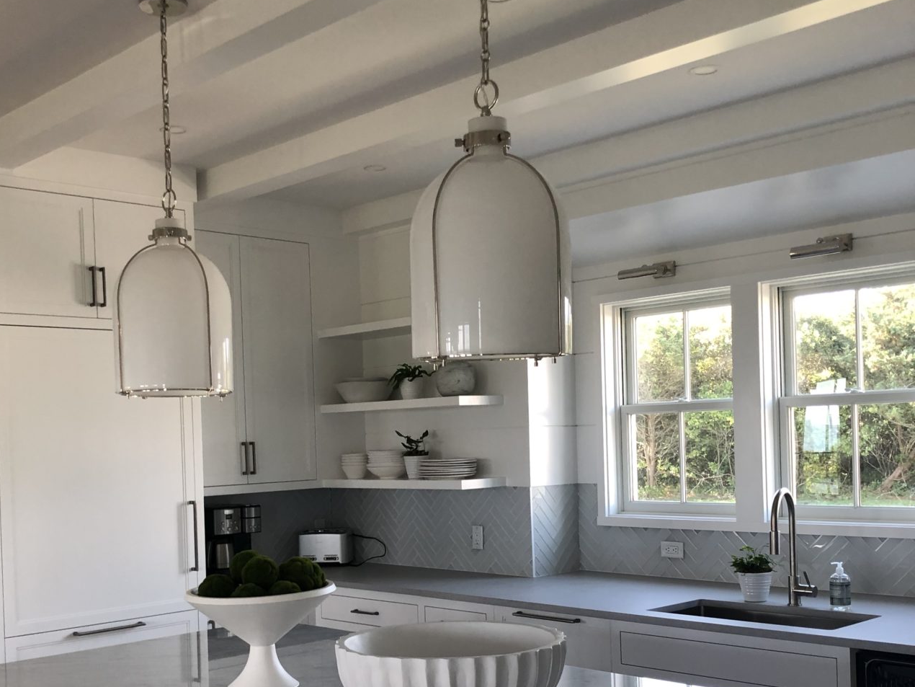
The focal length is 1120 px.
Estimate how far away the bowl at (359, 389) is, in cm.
622.8
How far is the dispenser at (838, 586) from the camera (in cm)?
434.7
